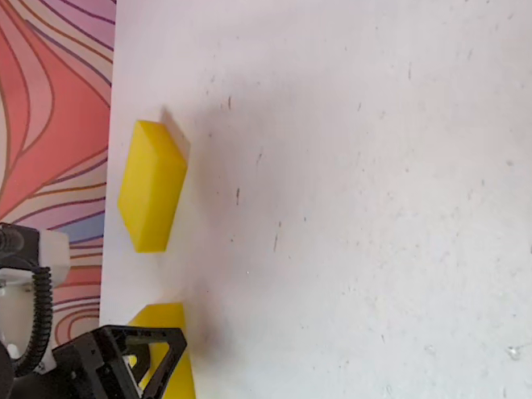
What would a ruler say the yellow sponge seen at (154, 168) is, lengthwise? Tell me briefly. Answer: The span of the yellow sponge seen at (154, 168) along its longest direction is 10.1 centimeters.
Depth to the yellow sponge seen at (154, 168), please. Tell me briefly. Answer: The yellow sponge seen at (154, 168) is at a depth of 43.9 centimeters.
